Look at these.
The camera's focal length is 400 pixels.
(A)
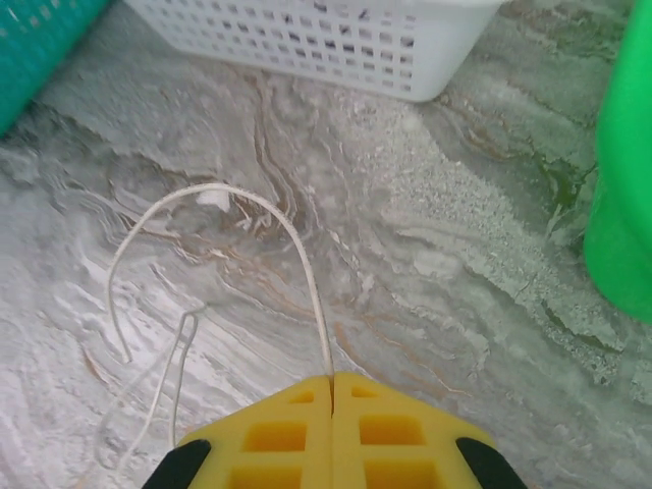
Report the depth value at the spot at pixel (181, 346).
20.5 cm, roughly.

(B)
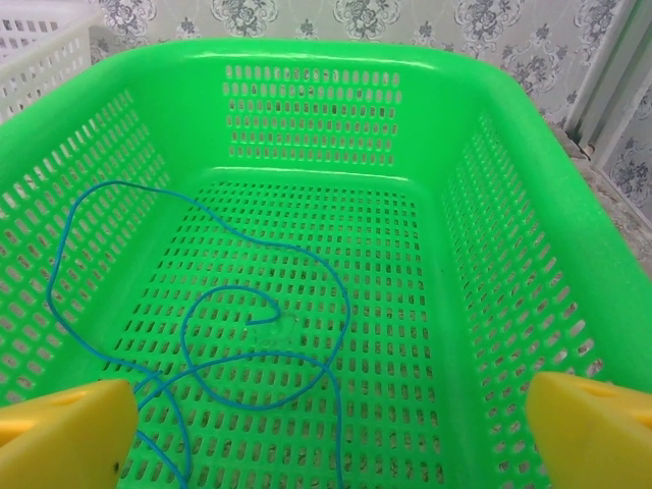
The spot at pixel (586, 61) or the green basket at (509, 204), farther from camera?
Probably the spot at pixel (586, 61).

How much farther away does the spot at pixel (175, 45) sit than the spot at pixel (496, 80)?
It's 3.9 cm farther away.

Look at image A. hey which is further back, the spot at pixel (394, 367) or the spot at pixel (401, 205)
Probably the spot at pixel (401, 205).

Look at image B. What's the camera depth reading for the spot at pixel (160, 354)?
I'd say 20.6 cm.

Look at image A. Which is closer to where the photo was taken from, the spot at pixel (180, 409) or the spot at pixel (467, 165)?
The spot at pixel (180, 409) is closer to the camera.

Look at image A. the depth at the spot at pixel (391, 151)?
Roughly 23.9 cm from the viewpoint.

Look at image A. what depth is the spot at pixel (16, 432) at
Close to 19.6 cm.

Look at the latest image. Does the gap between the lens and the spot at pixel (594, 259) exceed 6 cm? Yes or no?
Yes

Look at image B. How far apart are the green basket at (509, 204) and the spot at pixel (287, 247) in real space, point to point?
Best guess: 13.5 cm.

